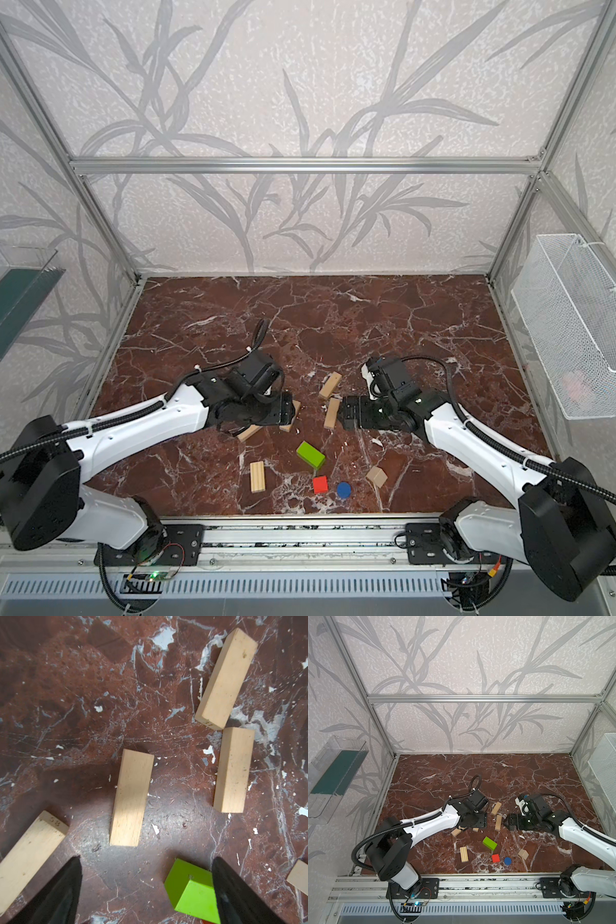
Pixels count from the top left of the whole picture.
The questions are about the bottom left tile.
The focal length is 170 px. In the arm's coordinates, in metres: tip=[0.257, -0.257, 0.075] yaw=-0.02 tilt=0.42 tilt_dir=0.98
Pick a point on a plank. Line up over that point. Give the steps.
Plank: pixel (131, 797)
Spot straight below the gripper: (131, 826)
Gap right in the image ≈ 0.001 m
Gap up in the image ≈ 0.024 m
Image right, in the arm's axes = (cos(yaw), sin(yaw)) = (cos(-0.02), sin(-0.02)) = (1.000, -0.020)
Image up, in the arm's axes = (-sin(yaw), cos(yaw)) = (0.020, 1.000)
Move = gap right · image right + gap up · image up = 0.001 · (1.000, -0.020) + 0.024 · (0.020, 1.000) = (0.001, 0.024) m
Goal = tip + move = (0.257, -0.257) + (0.001, 0.024) = (0.258, -0.233) m
Distance to move = √(0.001² + 0.024²) = 0.024 m
Lined up before the move (within 0.02 m)? 0.024 ≥ 0.02, so no
